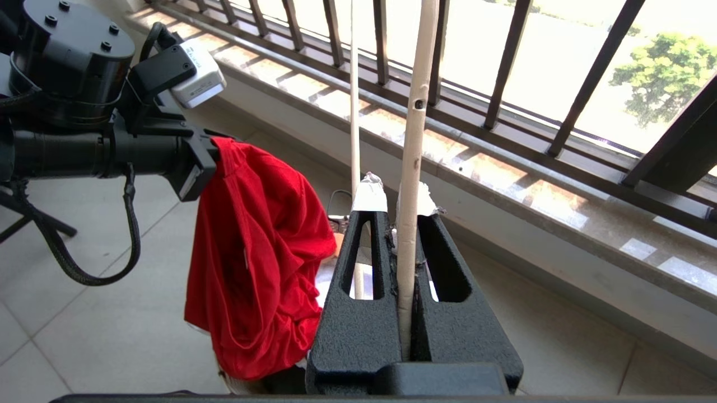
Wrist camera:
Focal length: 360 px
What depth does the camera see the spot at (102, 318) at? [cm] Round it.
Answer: 95 centimetres.
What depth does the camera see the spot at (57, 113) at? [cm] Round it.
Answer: 24 centimetres.
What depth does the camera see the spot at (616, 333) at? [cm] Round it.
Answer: 79 centimetres.
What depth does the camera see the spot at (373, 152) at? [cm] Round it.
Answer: 87 centimetres.
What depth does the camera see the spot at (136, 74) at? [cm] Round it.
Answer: 27 centimetres.
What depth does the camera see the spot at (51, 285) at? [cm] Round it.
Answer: 102 centimetres.
